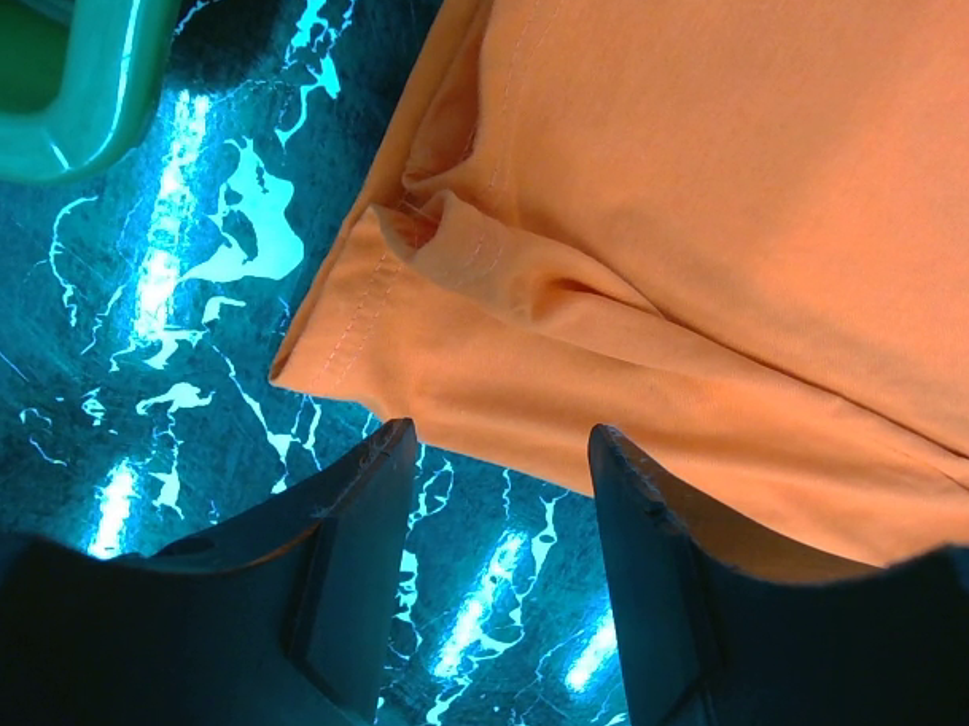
What lateral offset separates the orange cloth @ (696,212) from the gripper's fingertips?
right: 60 millimetres
Is the pointing axis of your fingers within 40 millimetres of the green plastic tray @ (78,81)?
no
Tell me whether the jaws would still fall short of the orange cloth once pushed 130 millimetres along their axis.
no
How far must the end effector move forward until its tips are level with the green plastic tray?
about 12 millimetres
